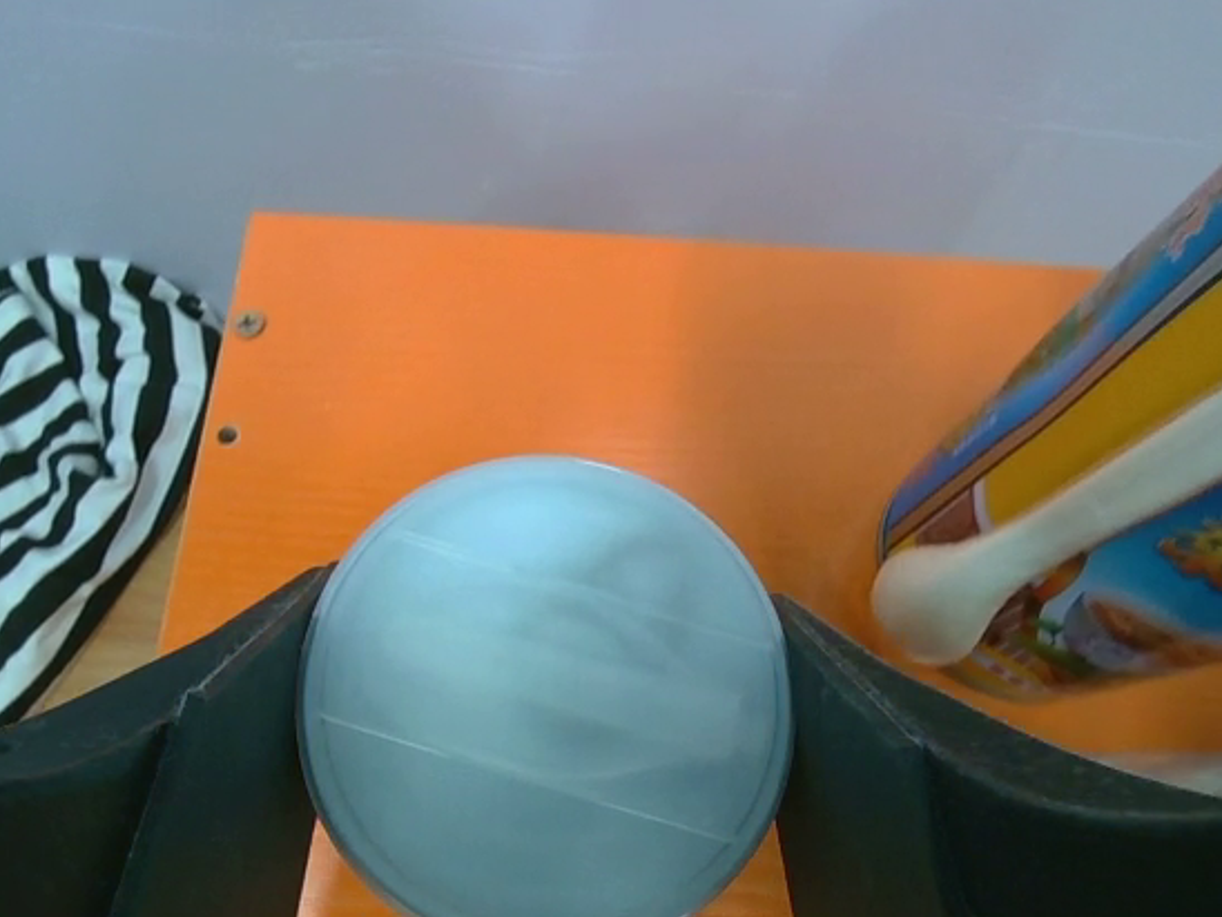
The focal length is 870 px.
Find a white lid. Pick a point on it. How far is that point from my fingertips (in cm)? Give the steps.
Where the fingertips would meet: pixel (553, 600), depth ≈ 14.9 cm
White lid: pixel (547, 706), depth ≈ 11.3 cm
Forward = object depth - fingertip depth = 11.3 - 14.9 = -3.6 cm
Right of the fingertips ≈ -0.1 cm
Down from the fingertips ≈ 0.9 cm
Total distance = sqrt(forward^2 + right^2 + down^2) = sqrt((-3.6)^2 + (-0.1)^2 + 0.9^2) = 3.7 cm
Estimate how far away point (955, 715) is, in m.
0.090
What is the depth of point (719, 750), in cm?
11.3
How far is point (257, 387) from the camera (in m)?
0.220
